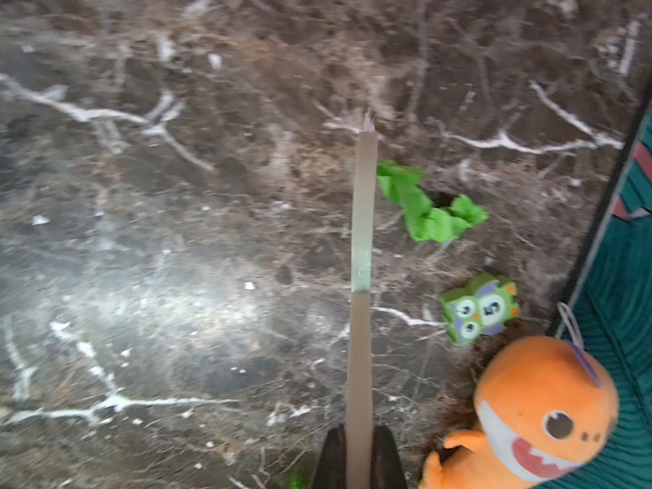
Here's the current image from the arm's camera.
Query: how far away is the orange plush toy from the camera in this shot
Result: The depth is 270 millimetres.
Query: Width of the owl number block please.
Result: 72 millimetres wide.
